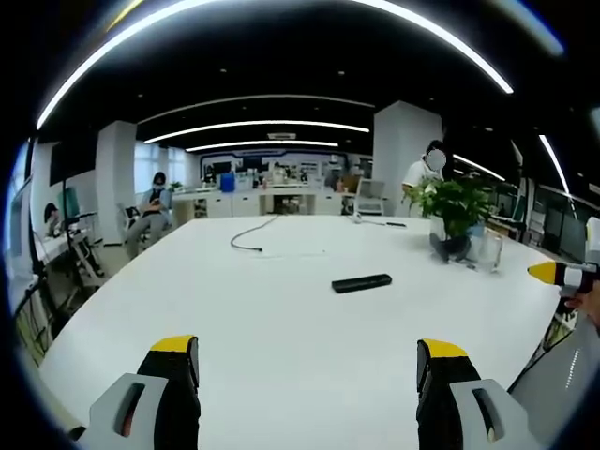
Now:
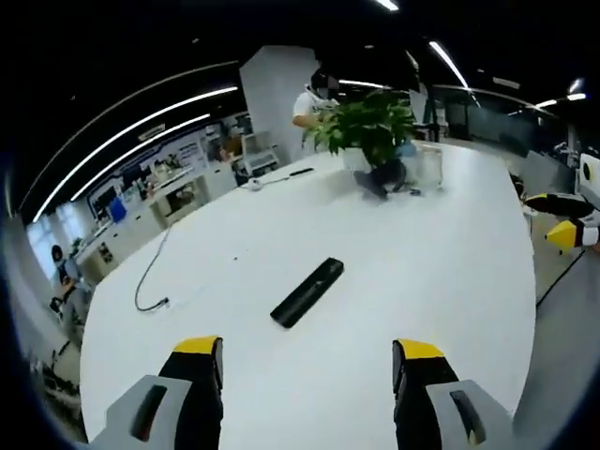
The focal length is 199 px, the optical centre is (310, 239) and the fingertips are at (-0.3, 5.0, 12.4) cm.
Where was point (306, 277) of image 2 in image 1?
[365, 277]
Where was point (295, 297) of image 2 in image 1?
[352, 281]
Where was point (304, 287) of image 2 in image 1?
[360, 279]
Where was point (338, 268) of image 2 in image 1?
[387, 281]
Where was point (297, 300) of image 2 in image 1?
[352, 283]
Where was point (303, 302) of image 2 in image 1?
[355, 285]
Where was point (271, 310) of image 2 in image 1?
[333, 282]
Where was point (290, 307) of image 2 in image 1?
[346, 284]
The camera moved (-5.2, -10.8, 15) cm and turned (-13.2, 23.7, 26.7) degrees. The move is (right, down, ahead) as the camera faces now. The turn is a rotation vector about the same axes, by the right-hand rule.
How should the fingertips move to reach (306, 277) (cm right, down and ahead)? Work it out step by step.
In image 1: (365, 277)
Lens distortion: small
With the camera's turn undone = (365, 277) rotated by (13.2, -23.7, -26.7) degrees = (284, 222)
Disparity in y = 222 − 277 = -55 px
Pixels from centre = 222 − 239 = -17 px
Depth = (focal length × move down − pixels from centre × move ahead) / disparity = (199 × (-10.8) − (-17) × 15) / (-55) = (-2149.2 − (-255)) / (-55) = -1894.2 / (-55) = 34.4 cm
Right of the camera = (x − centre x) × depth / focal length = (306 − 310) × 34.4 / 199 = -0.7 cm
Down from the camera = (y − centre y) × depth / focal length = (277 − 239) × 34.4 / 199 = 6.6 cm
Offset = (right, down, depth) − fingertips = (-0.7, 6.6, 34.4) − (-0.3, 5.0, 12.4) = (-0.4, 1.6, 22.0) cm
Between the fingers? no
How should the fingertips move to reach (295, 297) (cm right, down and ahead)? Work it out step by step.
In image 1: (352, 281)
Lens distortion: small
With the camera's turn undone = (352, 281) rotated by (13.2, -23.7, -26.7) degrees = (275, 232)
Disparity in y = 232 − 297 = -65 px
Pixels from centre = 232 − 239 = -7 px
Depth = (focal length × move down − pixels from centre × move ahead) / disparity = (199 × (-10.8) − (-7) × 15) / (-65) = (-2149.2 − (-105)) / (-65) = -2044.2 / (-65) = 31.4 cm
Right of the camera ≈ -2.4 cm
Down from the camera ≈ 9.5 cm
Offset = (right, down, depth) − fingertips = (-2.4, 9.5, 31.4) − (-0.3, 5.0, 12.4) = (-2.1, 4.5, 19.0) cm
Between the fingers? no
